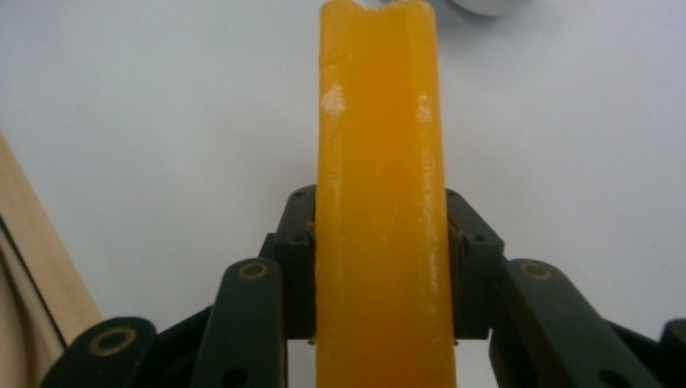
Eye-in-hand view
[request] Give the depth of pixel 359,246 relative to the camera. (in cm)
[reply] About 7.8 cm.
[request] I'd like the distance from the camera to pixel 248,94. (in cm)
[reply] 21.5 cm or so.
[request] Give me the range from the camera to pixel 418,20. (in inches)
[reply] Somewhere near 3.4 in.
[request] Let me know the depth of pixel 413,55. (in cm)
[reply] About 8.5 cm.
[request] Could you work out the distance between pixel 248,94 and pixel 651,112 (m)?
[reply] About 0.247 m apart.
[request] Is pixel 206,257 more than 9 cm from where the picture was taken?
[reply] yep
